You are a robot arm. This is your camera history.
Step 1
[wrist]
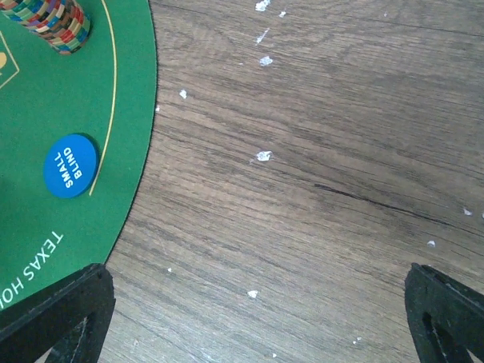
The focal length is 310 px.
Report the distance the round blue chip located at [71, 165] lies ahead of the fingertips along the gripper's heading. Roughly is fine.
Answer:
0.14 metres
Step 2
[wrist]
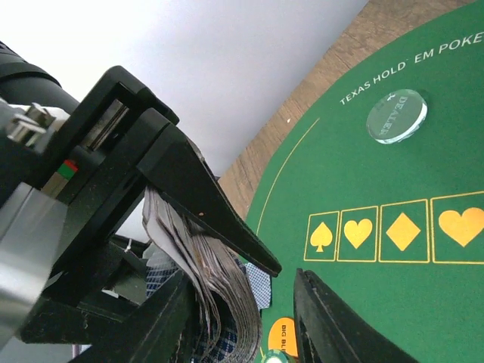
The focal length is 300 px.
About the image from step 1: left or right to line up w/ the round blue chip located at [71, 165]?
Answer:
Left
